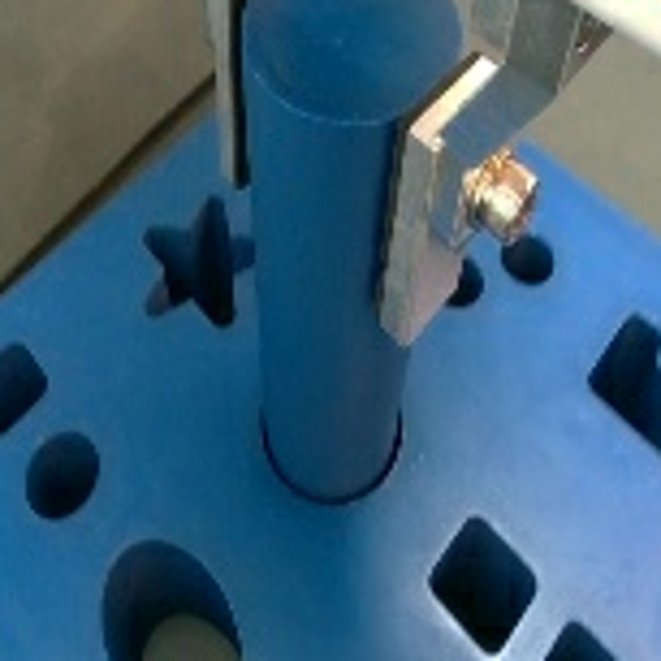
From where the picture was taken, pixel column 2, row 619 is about 17.7 centimeters away.
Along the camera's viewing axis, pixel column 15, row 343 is 21.9 centimeters out.
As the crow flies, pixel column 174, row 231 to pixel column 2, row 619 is 11.3 centimeters.
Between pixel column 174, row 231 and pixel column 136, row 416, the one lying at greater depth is pixel column 174, row 231.
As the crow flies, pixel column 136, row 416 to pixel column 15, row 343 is 4.9 centimeters.
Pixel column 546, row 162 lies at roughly 25.6 centimeters from the camera.
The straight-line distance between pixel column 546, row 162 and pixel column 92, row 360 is 17.1 centimeters.
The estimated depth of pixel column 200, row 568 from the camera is 18.8 centimeters.
